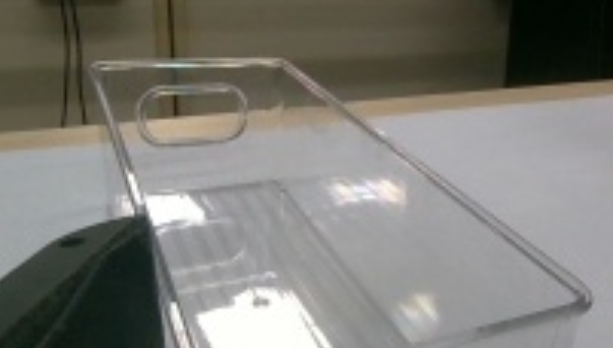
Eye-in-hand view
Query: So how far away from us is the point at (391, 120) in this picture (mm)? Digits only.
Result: 512
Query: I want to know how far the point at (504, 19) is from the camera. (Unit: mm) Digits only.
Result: 2009
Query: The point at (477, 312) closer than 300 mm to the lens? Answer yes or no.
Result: Yes
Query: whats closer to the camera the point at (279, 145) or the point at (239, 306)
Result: point at (239, 306)
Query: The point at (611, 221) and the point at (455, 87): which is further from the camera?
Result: point at (455, 87)
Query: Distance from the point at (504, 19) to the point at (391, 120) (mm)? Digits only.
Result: 1654
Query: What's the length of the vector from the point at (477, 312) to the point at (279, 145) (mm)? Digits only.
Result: 194
